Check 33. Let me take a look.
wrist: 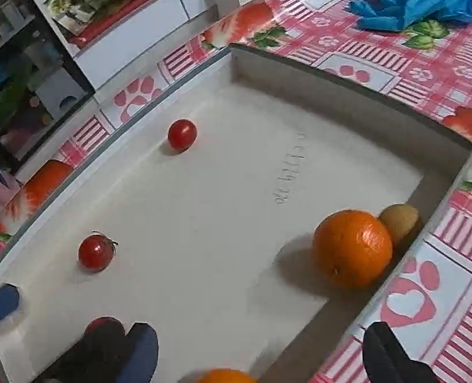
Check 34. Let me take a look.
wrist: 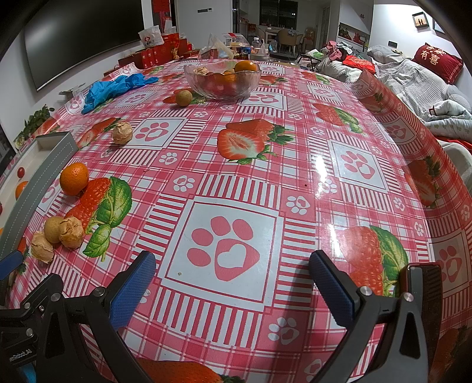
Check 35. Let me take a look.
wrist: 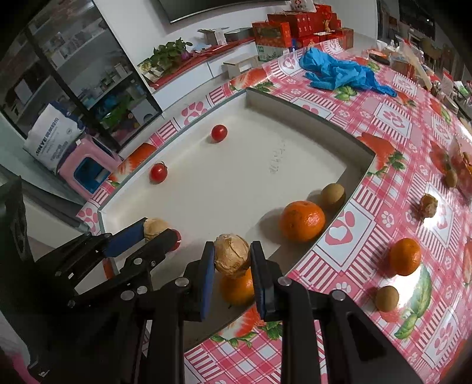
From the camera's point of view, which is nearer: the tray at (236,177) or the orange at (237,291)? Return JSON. {"result": "orange"}
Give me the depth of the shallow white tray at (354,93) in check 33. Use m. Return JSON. {"result_m": 0.218}
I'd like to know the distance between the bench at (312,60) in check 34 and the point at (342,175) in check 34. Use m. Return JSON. {"result_m": 2.335}
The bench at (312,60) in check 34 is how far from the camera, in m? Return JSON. {"result_m": 1.524}
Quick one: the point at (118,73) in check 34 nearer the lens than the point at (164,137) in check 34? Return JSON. {"result": false}
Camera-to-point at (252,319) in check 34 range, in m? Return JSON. {"result_m": 0.090}
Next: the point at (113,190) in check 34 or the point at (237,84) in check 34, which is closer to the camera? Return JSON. {"result": "point at (113,190) in check 34"}
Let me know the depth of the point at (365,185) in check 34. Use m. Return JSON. {"result_m": 0.150}
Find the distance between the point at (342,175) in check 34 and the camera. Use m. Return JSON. {"result_m": 0.157}
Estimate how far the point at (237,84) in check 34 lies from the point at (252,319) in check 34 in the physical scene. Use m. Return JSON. {"result_m": 0.278}
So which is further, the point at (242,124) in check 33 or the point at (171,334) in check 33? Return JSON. {"result": "point at (242,124) in check 33"}
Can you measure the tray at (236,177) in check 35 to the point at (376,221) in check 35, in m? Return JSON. {"result_m": 0.167}
